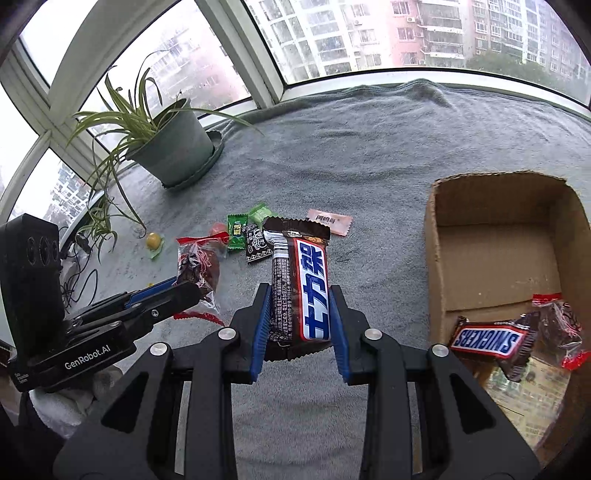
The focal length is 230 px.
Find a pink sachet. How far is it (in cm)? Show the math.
Position in the image: (339, 224)
Endpoints: (306, 216), (350, 226)
Size in the image = sqrt((350 - 306)**2 + (226 - 216)**2) = 45 px
True size ~ 4.8 cm
Depth = focal length * true size / size in the image = 230 * 4.8 / 45 = 24.5 cm
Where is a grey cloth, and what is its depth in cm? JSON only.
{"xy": [364, 154], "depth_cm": 26.1}
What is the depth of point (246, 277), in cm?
23.3
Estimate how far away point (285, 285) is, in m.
0.112
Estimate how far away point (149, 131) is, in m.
0.300
